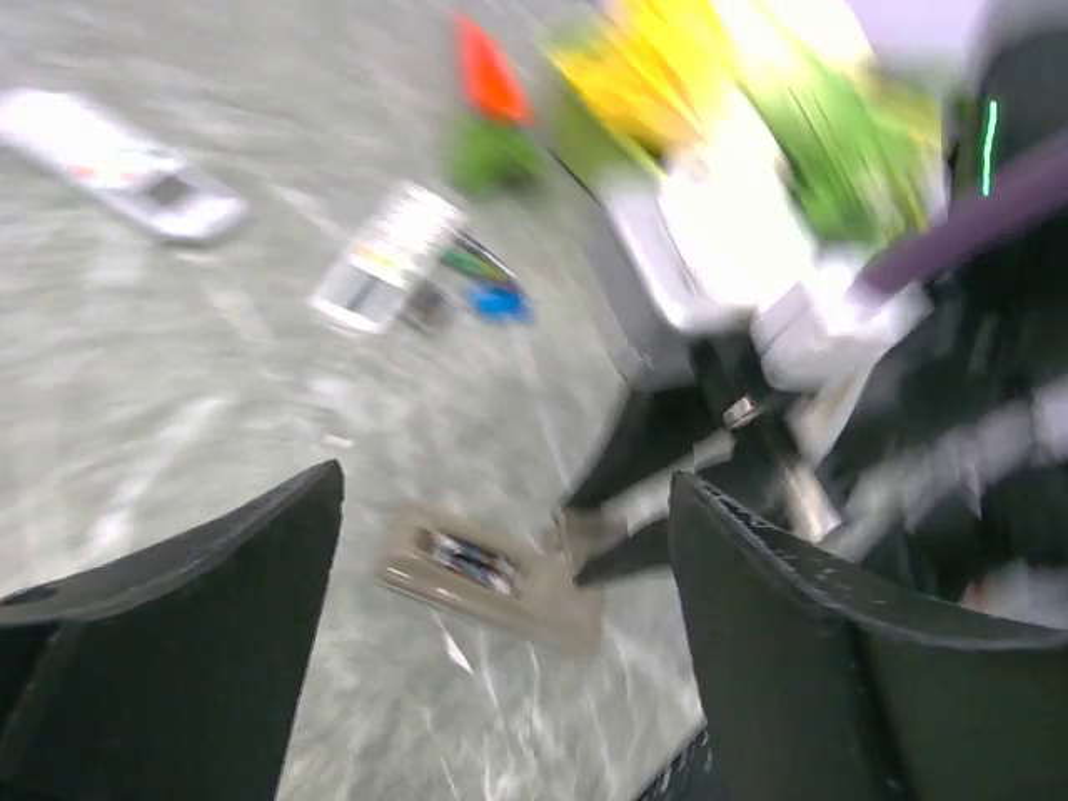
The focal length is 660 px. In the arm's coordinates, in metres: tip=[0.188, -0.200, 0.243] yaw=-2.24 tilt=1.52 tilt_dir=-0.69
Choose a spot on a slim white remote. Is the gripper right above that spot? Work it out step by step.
Slim white remote: pixel (57, 129)
Where the gripper would land: (345, 692)
Error right in the image ≈ -0.240 m
Error up in the image ≈ 0.306 m
Image right, in the arm's axes = (cos(yaw), sin(yaw)) = (cos(-2.24), sin(-2.24)) = (-0.620, -0.784)
Image up, in the arm's axes = (-sin(yaw), cos(yaw)) = (0.784, -0.620)
Move = error right · image right + error up · image up = -0.240 · (-0.620, -0.784) + 0.306 · (0.784, -0.620) = (0.389, -0.002) m
New position = tip + move = (0.188, -0.200) + (0.389, -0.002) = (0.577, -0.202) m
Length of the move = √(0.389² + (-0.002)²) = 0.389 m
Lined up (within 0.02 m)? 0.389 ≥ 0.02, so no
